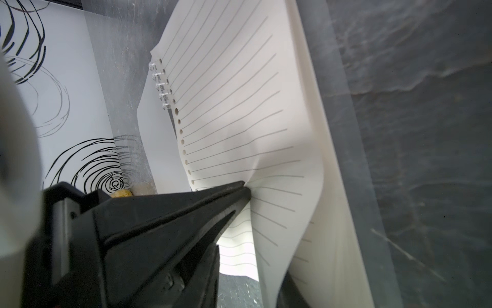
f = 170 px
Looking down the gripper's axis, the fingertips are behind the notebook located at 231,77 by 2.3 inches.
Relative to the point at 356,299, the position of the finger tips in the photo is higher.
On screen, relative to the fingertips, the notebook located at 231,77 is higher.
